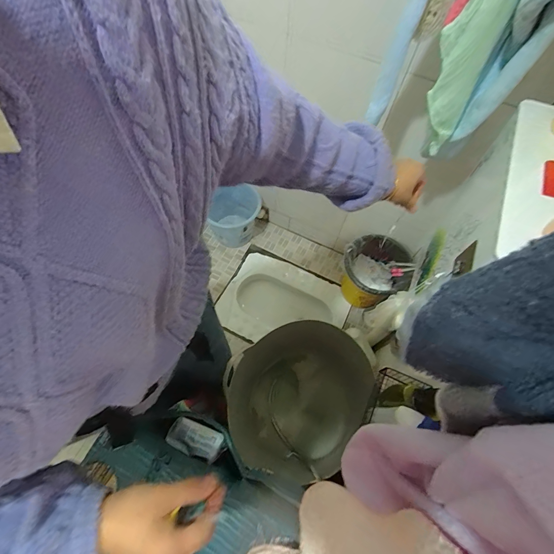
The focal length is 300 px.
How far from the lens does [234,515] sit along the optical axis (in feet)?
1.551

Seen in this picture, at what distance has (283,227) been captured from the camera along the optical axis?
143.8 cm

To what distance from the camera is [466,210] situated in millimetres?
916

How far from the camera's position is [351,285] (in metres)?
1.333

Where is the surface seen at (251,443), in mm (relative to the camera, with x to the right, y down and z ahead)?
(-90, 585, 1053)

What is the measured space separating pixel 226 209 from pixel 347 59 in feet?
2.718

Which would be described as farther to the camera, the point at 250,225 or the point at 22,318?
the point at 250,225

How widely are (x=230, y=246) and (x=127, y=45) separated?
3.998 feet

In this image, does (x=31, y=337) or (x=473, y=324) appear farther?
(x=31, y=337)

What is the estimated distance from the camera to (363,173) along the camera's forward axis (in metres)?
0.424

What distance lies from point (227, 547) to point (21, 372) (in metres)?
0.469

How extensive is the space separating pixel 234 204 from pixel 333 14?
825mm

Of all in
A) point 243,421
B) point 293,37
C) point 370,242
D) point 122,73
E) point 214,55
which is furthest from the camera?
point 370,242

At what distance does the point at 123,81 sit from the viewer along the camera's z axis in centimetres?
15.5

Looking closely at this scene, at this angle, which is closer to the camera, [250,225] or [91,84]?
[91,84]

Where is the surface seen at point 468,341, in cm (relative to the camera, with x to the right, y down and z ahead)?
(8.8, 3.0, 13.9)

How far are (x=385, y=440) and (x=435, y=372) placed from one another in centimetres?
11.8

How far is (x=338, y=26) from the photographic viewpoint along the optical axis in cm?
70.7

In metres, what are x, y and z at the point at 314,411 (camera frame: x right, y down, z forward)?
(0.134, 0.481, 1.071)

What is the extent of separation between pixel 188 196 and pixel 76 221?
8.6 centimetres

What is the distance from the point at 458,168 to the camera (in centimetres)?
79.0

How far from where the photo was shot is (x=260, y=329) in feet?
4.111

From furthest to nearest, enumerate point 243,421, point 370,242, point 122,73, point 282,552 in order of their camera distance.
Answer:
point 370,242 > point 243,421 > point 282,552 > point 122,73
